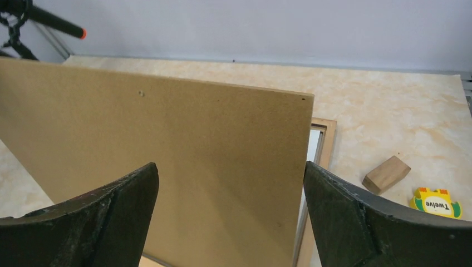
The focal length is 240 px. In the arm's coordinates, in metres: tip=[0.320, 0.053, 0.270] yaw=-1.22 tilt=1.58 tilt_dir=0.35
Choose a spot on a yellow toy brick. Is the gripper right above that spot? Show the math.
Yellow toy brick: at (429, 201)
Where the gripper would land: (235, 184)
Offset right in the picture ≈ 0.238 m
Offset up in the picture ≈ 0.065 m (as if seen from straight overhead; perspective puts the point's pixel below the landing spot)
Picture right, in the arm's axes = (cos(yaw), sin(yaw)) = (cos(-1.22), sin(-1.22)) = (0.344, -0.939)
Picture up, in the arm's axes = (-sin(yaw), cos(yaw)) = (0.939, 0.344)
Move = offset right × picture right + offset up × picture up = 0.238 × (0.344, -0.939) + 0.065 × (0.939, 0.344) = (0.143, -0.201) m
Target = tip + move = (0.320, 0.053) + (0.143, -0.201) = (0.463, -0.148) m
Length of the move = √(0.143² + (-0.201)²) = 0.247 m
Lined up (within 0.02 m)? 0.247 ≥ 0.02, so no
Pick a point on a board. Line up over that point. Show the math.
Board: at (94, 122)
Where the gripper would land: (235, 184)
Offset right in the picture ≈ -0.115 m
Offset up in the picture ≈ 0.056 m
Picture right, in the arm's axes = (cos(yaw), sin(yaw)) = (cos(-1.22), sin(-1.22)) = (0.344, -0.939)
Picture up, in the arm's axes = (-sin(yaw), cos(yaw)) = (0.939, 0.344)
Move = offset right × picture right + offset up × picture up = -0.115 × (0.344, -0.939) + 0.056 × (0.939, 0.344) = (0.013, 0.127) m
Target = tip + move = (0.320, 0.053) + (0.013, 0.127) = (0.333, 0.180) m
Length of the move = √(0.013² + 0.127²) = 0.128 m
Already lined up (within 0.02 m)? 0.128 ≥ 0.02, so no
